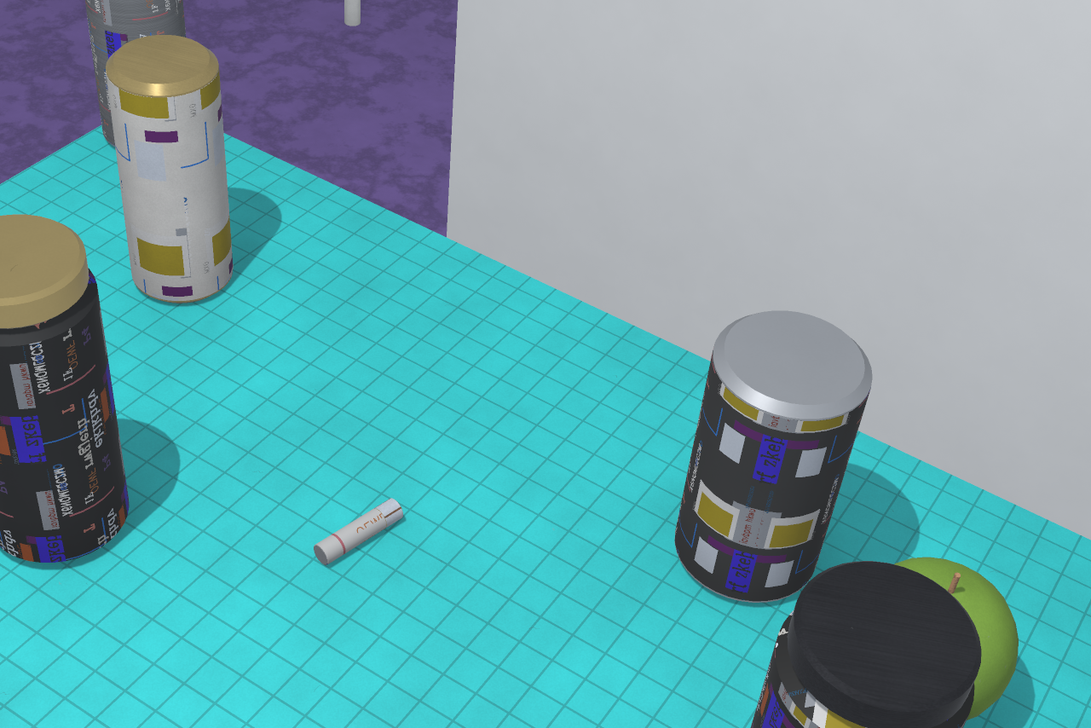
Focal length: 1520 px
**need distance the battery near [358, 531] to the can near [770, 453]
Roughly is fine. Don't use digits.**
nineteen centimetres

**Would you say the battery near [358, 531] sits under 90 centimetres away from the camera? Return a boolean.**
true

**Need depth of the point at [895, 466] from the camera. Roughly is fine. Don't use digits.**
seventy-five centimetres

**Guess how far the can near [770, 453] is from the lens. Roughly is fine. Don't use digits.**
sixty-two centimetres

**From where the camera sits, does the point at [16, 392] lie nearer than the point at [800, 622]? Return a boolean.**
false

